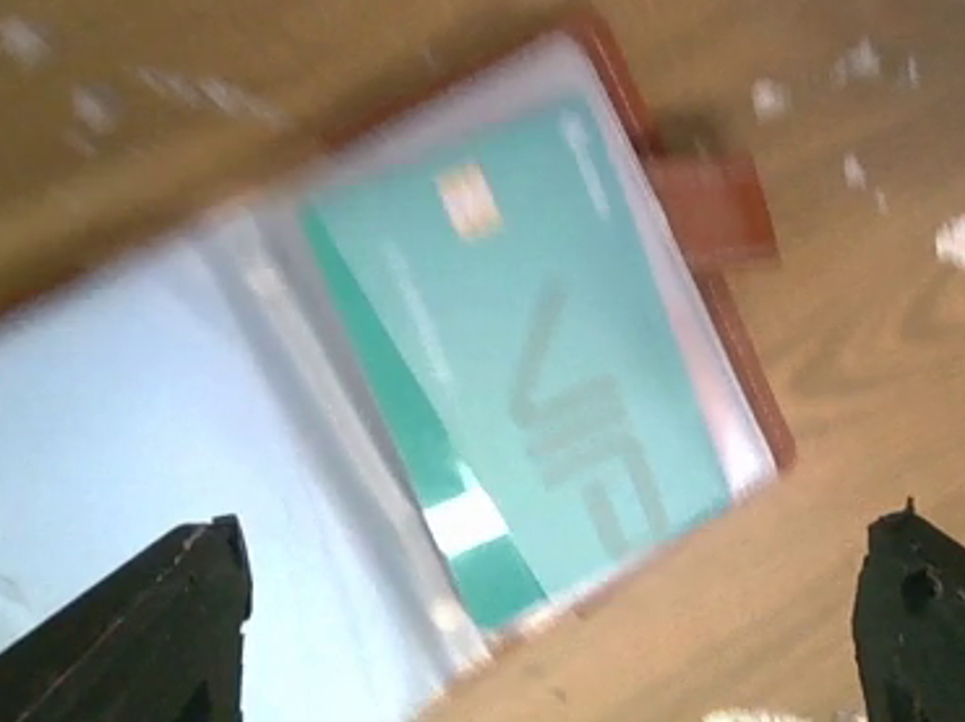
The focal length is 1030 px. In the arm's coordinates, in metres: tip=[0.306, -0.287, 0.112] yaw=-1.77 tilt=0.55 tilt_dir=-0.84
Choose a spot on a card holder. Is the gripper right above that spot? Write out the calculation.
Card holder: at (460, 376)
Spot straight below the gripper: (377, 414)
Offset right in the picture ≈ 0.014 m
Offset up in the picture ≈ 0.006 m
Picture right, in the arm's axes = (cos(yaw), sin(yaw)) = (cos(-1.77), sin(-1.77)) = (-0.198, -0.980)
Picture up, in the arm's axes = (-sin(yaw), cos(yaw)) = (0.980, -0.198)
Move = offset right · picture right + offset up · picture up = 0.014 · (-0.198, -0.980) + 0.006 · (0.980, -0.198) = (0.003, -0.015) m
New position = tip + move = (0.306, -0.287) + (0.003, -0.015) = (0.309, -0.302) m
Length of the move = √(0.003² + (-0.015)²) = 0.015 m
Lined up (within 0.02 m)? 0.015 < 0.02, so yes
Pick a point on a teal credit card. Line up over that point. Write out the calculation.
Teal credit card: at (489, 277)
Spot straight below the gripper: (377, 414)
Offset right in the picture ≈ 0.019 m
Offset up in the picture ≈ 0.022 m
Picture right, in the arm's axes = (cos(yaw), sin(yaw)) = (cos(-1.77), sin(-1.77)) = (-0.198, -0.980)
Picture up, in the arm's axes = (-sin(yaw), cos(yaw)) = (0.980, -0.198)
Move = offset right · picture right + offset up · picture up = 0.019 · (-0.198, -0.980) + 0.022 · (0.980, -0.198) = (0.018, -0.023) m
New position = tip + move = (0.306, -0.287) + (0.018, -0.023) = (0.324, -0.310) m
Length of the move = √(0.018² + (-0.023)²) = 0.029 m
Lined up to begin with (within 0.02 m)? 0.029 ≥ 0.02, so no
